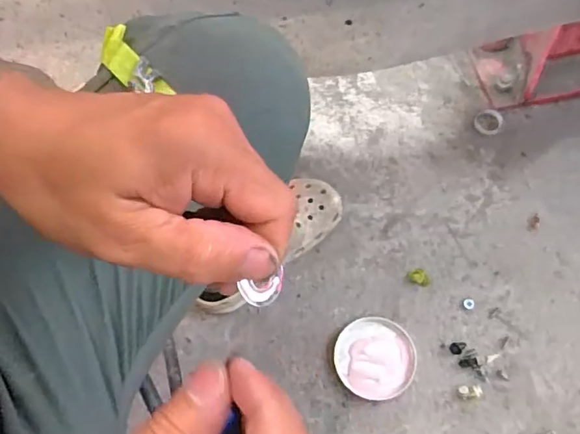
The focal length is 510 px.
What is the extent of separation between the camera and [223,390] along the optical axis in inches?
7.14

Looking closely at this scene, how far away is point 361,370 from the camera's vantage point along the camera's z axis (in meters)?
0.69

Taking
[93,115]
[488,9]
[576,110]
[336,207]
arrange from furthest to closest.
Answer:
1. [576,110]
2. [336,207]
3. [488,9]
4. [93,115]

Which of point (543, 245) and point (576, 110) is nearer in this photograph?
point (543, 245)

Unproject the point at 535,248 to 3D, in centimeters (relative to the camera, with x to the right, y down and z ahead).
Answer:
(36.2, 4.7, 75.8)

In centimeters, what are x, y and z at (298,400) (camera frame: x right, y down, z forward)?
(1.2, 24.3, 67.9)

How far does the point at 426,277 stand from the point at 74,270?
1.766ft

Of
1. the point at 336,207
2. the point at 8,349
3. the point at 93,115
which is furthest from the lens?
the point at 336,207

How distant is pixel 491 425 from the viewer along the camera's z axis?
66.2 cm

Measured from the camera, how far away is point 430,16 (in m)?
0.61

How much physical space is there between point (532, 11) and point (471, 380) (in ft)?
1.59

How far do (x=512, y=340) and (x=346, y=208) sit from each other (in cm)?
29.7

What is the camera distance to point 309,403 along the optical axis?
0.68 m

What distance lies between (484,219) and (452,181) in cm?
7.5

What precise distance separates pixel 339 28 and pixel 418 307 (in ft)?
1.28

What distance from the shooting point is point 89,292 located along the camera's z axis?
1.073ft

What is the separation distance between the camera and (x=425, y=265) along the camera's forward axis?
2.466ft

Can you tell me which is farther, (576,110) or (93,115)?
(576,110)

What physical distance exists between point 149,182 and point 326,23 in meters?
0.48

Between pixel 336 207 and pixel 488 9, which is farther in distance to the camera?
pixel 336 207

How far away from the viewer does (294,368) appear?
0.69 metres

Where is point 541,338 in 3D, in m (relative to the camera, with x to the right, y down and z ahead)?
(0.346, 0.167, 0.705)

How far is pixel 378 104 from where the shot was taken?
86.8 centimetres
